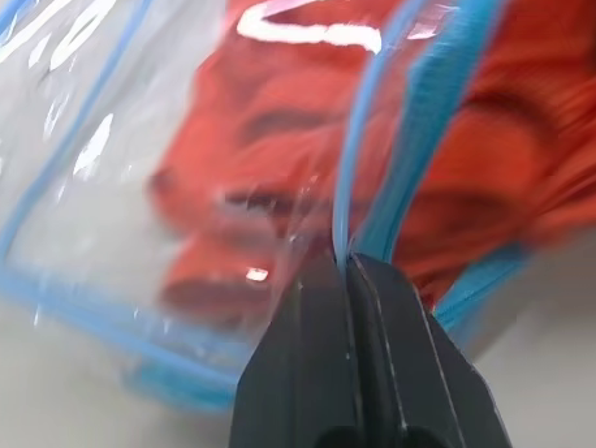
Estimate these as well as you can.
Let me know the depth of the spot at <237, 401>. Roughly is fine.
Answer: 6 centimeters
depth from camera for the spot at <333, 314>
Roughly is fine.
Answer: 7 centimeters
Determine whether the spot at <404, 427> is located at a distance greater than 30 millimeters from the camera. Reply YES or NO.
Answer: YES
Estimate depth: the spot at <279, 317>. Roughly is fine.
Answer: 7 centimeters
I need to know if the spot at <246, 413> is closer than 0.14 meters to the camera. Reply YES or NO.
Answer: YES
